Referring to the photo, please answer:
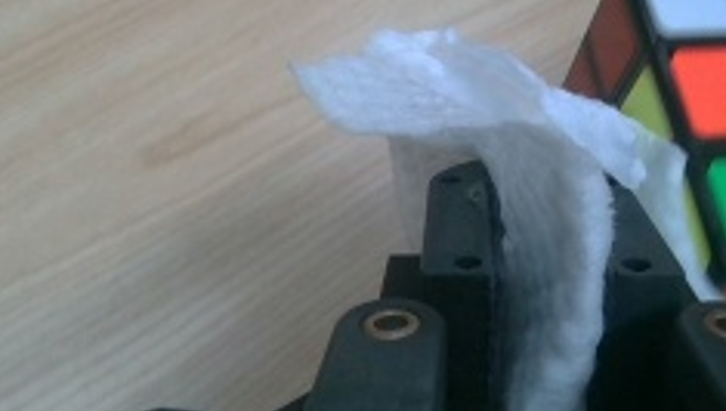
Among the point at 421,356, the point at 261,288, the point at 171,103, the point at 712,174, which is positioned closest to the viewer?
the point at 421,356

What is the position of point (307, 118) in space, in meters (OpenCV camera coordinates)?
(-0.013, -0.022, 0.173)

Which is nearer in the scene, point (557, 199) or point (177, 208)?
point (557, 199)

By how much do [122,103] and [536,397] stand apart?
0.439 ft

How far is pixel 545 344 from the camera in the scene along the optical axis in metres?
0.076

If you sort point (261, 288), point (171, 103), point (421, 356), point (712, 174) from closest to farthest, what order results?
point (421, 356)
point (712, 174)
point (261, 288)
point (171, 103)

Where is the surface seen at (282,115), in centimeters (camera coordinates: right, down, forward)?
(-1.9, -2.3, 17.3)

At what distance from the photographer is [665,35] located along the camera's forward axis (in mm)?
96

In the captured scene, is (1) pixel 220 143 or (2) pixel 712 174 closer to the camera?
(2) pixel 712 174

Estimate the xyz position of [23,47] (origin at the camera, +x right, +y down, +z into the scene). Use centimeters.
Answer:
(-8.4, -3.9, 18.0)

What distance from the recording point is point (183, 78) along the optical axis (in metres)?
0.177

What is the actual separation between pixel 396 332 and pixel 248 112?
11.4 centimetres

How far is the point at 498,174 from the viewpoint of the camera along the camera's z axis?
0.089 m

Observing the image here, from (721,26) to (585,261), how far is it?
0.166 feet

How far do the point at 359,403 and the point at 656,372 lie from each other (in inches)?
1.35

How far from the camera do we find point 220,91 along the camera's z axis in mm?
176

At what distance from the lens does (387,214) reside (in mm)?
162

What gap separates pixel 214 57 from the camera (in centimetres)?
18.1

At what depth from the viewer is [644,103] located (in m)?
0.092

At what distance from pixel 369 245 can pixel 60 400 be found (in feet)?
0.227

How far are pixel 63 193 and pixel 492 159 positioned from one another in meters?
0.111

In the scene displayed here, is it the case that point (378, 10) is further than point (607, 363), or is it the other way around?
point (378, 10)

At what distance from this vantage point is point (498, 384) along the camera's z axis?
0.264ft
